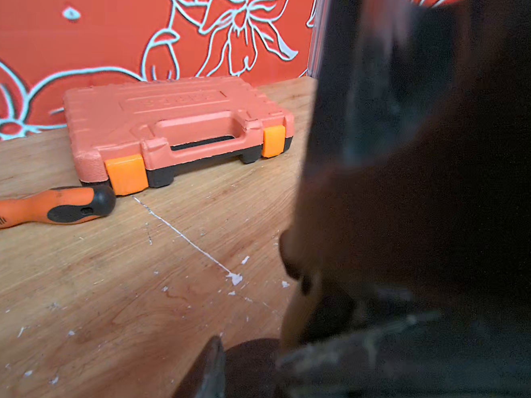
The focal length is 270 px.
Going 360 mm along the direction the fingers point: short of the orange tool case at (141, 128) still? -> no
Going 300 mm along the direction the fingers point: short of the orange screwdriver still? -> no
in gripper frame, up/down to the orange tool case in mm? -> It's 12 mm up.
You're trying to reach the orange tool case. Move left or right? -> The answer is left.
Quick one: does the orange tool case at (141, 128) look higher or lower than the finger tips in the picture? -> In the picture, the orange tool case at (141, 128) appears higher than the finger tips.
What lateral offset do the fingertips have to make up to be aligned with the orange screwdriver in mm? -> My estimate is 193 mm left.
